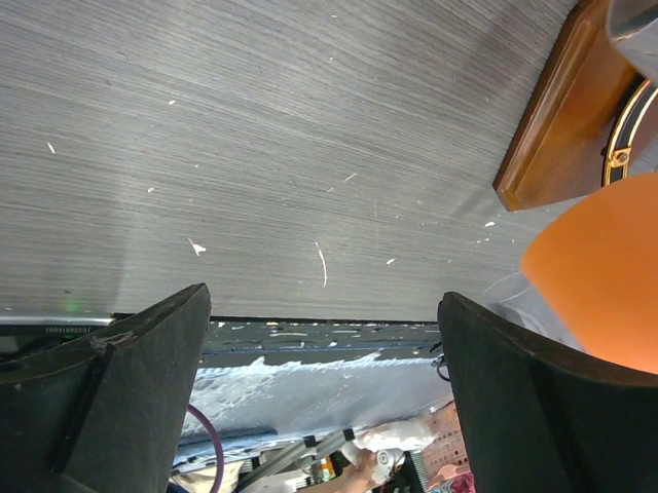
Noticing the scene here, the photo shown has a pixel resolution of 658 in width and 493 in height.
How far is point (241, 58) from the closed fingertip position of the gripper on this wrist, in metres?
0.133

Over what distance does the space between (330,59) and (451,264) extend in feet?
0.972

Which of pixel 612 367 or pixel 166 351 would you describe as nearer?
pixel 612 367

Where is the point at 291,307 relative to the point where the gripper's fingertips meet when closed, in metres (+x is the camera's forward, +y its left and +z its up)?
(0.278, 0.038, -0.046)

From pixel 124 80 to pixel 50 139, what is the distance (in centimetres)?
5.4

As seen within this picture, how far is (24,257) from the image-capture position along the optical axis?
0.268m

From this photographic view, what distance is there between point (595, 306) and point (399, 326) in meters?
0.384

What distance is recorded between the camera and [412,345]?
62.8 cm

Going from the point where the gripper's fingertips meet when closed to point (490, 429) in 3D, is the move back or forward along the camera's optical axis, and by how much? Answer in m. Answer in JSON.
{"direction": "back", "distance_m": 0.048}

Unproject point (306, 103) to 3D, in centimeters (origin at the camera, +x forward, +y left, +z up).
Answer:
(23.5, 1.3, 8.5)

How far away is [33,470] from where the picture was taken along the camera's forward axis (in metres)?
0.065

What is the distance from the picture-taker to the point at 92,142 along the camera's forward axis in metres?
0.217

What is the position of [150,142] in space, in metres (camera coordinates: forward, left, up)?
(0.227, 0.101, 0.060)

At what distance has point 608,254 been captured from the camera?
0.175 meters

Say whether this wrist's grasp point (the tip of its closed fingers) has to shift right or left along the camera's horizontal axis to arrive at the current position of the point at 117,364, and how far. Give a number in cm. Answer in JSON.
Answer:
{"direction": "left", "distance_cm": 4.2}

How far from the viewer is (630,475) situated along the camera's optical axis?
60 mm

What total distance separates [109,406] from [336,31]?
0.196m

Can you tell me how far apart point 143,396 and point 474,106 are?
263 millimetres

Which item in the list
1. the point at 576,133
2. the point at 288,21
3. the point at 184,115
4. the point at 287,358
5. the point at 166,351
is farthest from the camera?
the point at 287,358

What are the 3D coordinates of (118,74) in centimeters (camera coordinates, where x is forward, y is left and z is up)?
(19.3, 10.2, 8.4)

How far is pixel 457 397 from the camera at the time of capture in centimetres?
12.9

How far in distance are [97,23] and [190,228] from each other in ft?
0.474

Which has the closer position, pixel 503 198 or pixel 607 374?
pixel 607 374

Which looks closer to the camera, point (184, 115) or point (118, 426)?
point (118, 426)

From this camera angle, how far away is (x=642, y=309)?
0.166 metres

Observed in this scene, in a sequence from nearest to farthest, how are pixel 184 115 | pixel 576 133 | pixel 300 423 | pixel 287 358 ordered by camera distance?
pixel 184 115 → pixel 576 133 → pixel 287 358 → pixel 300 423

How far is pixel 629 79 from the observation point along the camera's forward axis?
10.62 inches
